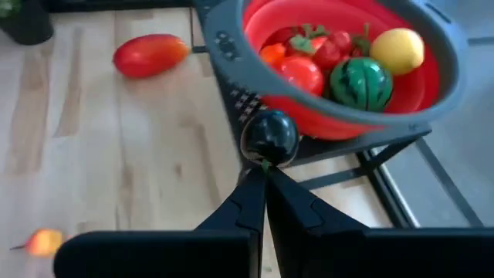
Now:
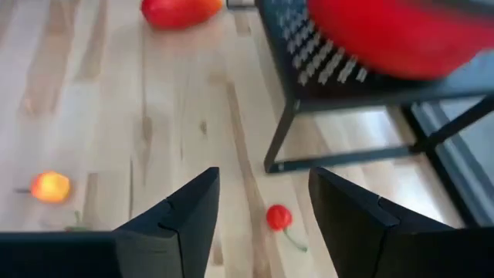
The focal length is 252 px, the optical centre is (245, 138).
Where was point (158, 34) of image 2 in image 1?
[131, 82]
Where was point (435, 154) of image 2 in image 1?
[374, 175]
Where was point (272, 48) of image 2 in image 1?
[228, 119]
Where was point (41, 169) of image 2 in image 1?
[34, 227]
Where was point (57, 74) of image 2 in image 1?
[38, 130]
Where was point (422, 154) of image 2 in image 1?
[364, 177]
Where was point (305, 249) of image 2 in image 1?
[270, 270]
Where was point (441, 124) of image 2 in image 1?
[377, 150]
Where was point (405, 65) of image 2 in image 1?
[326, 135]
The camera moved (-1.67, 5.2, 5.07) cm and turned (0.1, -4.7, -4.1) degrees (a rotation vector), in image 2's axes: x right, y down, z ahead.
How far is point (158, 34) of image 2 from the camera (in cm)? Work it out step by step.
In image 1: (131, 82)
Lens distortion: small
With the camera's turn undone = (131, 82) rotated by (-0.1, 4.7, 4.1) degrees = (159, 77)
Shift in y = 77 − 34 = 43 px
Pixels from centre = 77 − 138 = -61 px
Depth = (focal length × move down − pixels from centre × move ahead) ÷ shift = (252 × 5.2 − (-61) × 5.07) ÷ 43 = (1310.4 − (-309.27)) ÷ 43 = 1619.67 ÷ 43 = 37.7 cm
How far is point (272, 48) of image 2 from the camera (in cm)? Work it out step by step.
In image 1: (228, 119)
Lens distortion: small
With the camera's turn undone = (228, 119) rotated by (-0.1, 4.7, 4.1) degrees = (250, 119)
Shift in y = 119 − 48 = 71 px
Pixels from centre = 119 − 138 = -19 px
Depth = (focal length × move down − pixels from centre × move ahead) ÷ shift = (252 × 5.2 − (-19) × 5.07) ÷ 71 = (1310.4 − (-96.33)) ÷ 71 = 1406.73 ÷ 71 = 19.8 cm
